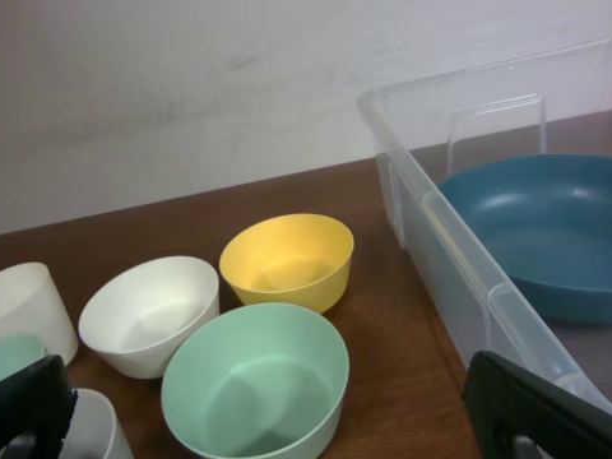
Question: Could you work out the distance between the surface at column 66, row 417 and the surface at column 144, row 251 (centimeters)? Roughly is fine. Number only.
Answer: 44

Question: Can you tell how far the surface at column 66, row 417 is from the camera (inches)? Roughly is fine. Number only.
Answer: 4

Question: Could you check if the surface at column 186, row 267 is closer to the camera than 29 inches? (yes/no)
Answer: Yes.

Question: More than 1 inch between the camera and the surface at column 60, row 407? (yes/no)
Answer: Yes.

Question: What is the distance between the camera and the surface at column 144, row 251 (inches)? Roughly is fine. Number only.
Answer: 20

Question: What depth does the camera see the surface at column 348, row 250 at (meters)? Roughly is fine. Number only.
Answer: 0.37

